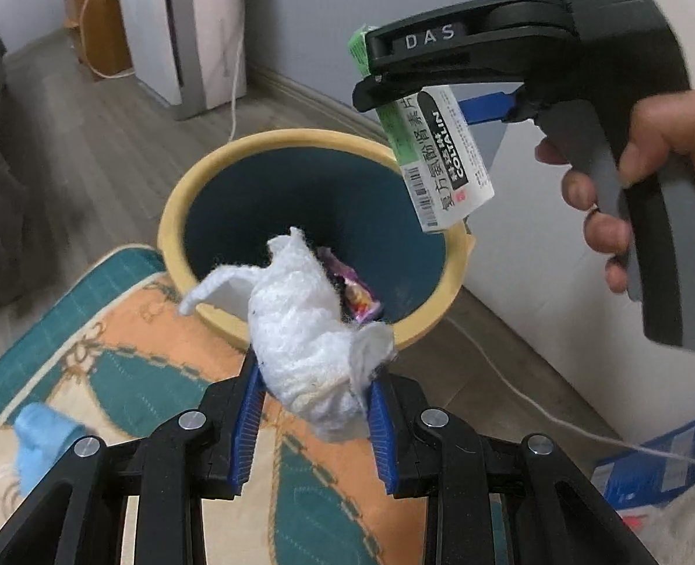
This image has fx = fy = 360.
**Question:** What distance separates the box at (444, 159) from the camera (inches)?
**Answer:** I'd say 7.9 in.

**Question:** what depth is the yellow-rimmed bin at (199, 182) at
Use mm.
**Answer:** 296 mm.

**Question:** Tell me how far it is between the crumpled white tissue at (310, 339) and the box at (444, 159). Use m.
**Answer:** My estimate is 0.147 m.

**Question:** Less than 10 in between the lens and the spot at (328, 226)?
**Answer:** nope

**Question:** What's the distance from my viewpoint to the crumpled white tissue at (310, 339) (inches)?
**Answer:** About 4.2 in.

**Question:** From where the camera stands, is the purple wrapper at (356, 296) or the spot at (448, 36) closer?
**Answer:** That would be the spot at (448, 36).

